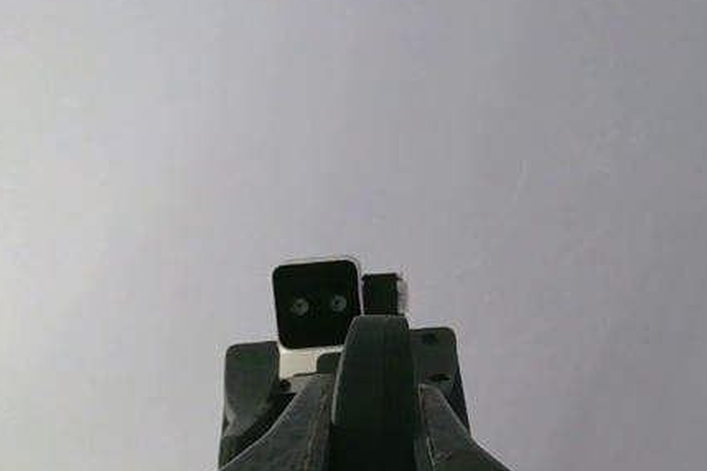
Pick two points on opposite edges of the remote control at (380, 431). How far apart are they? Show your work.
Real size ≈ 1.4 cm
Endpoints: (332, 429), (416, 434)
Apparent size = √((416 − 332)² + (434 − 429)²) = 84 px
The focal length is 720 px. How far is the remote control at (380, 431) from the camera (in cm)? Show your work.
Depth = focal length × real size / apparent size = 720 × 1.4 / 84 = 12.0 cm
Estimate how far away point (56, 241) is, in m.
0.724
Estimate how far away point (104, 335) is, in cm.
72.8
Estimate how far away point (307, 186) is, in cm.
71.9
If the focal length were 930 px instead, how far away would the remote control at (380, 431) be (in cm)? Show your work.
Depth = focal length × real size / apparent size = 930 × 1.4 / 84 = 15.5 cm
